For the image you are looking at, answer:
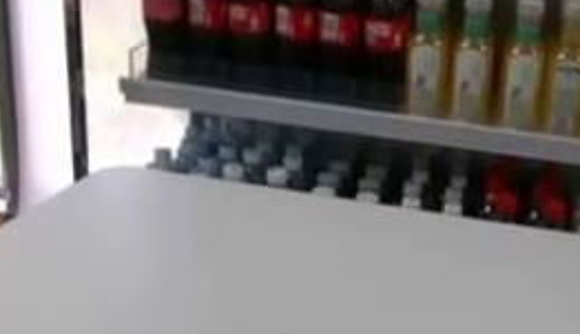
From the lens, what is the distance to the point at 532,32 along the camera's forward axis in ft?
3.420

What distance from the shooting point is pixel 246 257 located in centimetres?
52.3

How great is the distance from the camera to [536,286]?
49.1 centimetres

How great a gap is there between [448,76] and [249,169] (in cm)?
38.0

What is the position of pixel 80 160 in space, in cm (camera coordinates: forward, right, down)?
(120.0, -31.7, -1.0)

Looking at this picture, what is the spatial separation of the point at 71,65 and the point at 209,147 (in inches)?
12.67

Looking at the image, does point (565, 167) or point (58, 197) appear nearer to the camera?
point (58, 197)

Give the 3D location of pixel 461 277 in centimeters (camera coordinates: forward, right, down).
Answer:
(50.0, 12.1, 7.8)

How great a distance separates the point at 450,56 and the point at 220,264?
0.696 metres

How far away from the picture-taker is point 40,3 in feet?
6.533

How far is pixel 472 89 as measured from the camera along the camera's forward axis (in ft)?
3.553

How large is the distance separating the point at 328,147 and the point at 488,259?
0.866 m

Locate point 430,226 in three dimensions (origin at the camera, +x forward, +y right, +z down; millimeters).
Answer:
(576, 113, 48)

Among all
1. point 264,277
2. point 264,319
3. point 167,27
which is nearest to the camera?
point 264,319

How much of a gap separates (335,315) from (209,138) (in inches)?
39.47

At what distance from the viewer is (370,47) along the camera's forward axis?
111.5 centimetres

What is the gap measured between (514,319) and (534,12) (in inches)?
27.73

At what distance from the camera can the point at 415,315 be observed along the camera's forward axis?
1.489 feet

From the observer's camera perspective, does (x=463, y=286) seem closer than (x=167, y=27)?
Yes

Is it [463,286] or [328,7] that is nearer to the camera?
[463,286]

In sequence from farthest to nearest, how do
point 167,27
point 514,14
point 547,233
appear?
point 167,27
point 514,14
point 547,233

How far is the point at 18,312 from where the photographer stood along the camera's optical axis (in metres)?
0.454

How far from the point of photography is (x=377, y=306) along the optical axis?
1.525ft
